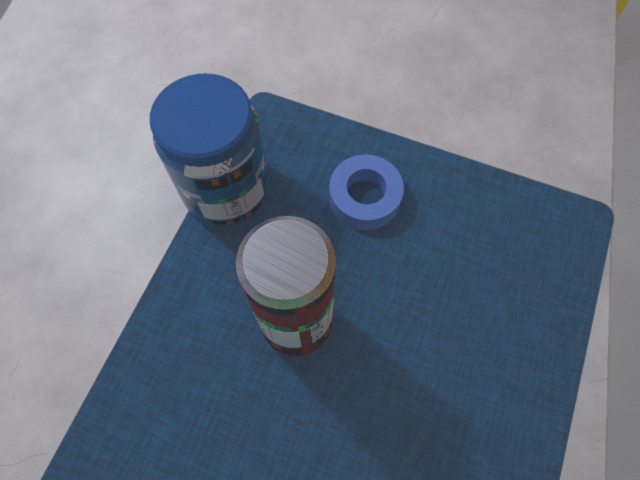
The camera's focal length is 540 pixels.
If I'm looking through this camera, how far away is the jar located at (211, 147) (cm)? 34.7 centimetres.
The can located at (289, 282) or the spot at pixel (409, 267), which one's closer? The can located at (289, 282).
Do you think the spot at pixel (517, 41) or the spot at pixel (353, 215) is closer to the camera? The spot at pixel (353, 215).
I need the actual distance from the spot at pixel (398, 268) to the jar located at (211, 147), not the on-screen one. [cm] 17.2 centimetres.
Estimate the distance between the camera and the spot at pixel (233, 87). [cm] 36.5 centimetres.
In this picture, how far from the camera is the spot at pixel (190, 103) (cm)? 36.0 centimetres.
